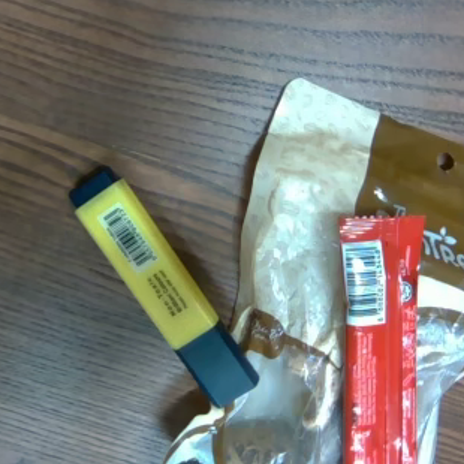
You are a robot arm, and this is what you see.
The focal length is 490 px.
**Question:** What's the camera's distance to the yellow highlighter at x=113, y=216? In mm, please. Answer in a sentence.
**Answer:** The distance between the lens and the yellow highlighter at x=113, y=216 is 204mm.

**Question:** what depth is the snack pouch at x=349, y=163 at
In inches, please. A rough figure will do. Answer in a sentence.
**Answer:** Measured from the camera, the snack pouch at x=349, y=163 is 8in away.

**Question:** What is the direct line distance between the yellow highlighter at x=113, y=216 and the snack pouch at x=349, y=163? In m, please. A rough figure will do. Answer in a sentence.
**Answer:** As the crow flies, the yellow highlighter at x=113, y=216 to the snack pouch at x=349, y=163 is 0.10m.

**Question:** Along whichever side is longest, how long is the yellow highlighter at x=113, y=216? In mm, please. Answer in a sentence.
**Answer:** The actual length of the yellow highlighter at x=113, y=216 is close to 116mm.

